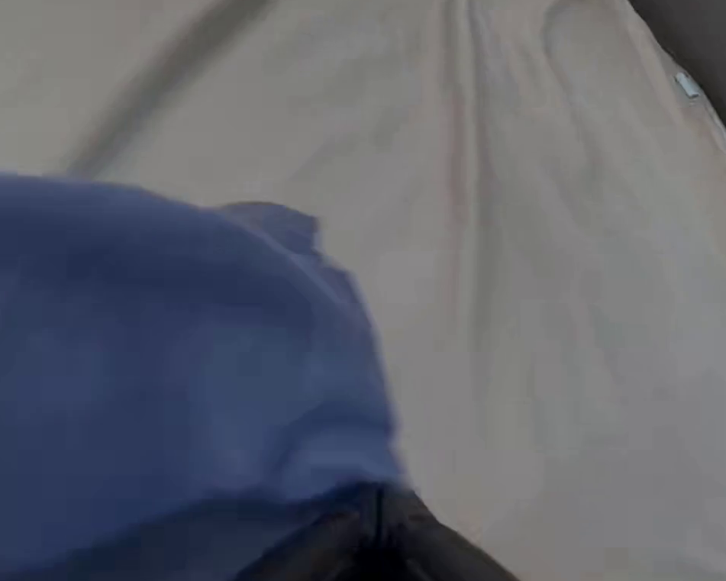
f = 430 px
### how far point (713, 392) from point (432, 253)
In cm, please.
24.2 centimetres.

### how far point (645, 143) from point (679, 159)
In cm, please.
6.9 centimetres.

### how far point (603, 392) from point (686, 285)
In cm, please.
15.1 centimetres.

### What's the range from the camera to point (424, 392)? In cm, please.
15.5 centimetres.

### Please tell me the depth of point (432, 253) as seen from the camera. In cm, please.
17.7 centimetres.

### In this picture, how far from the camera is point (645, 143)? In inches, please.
12.5 inches.

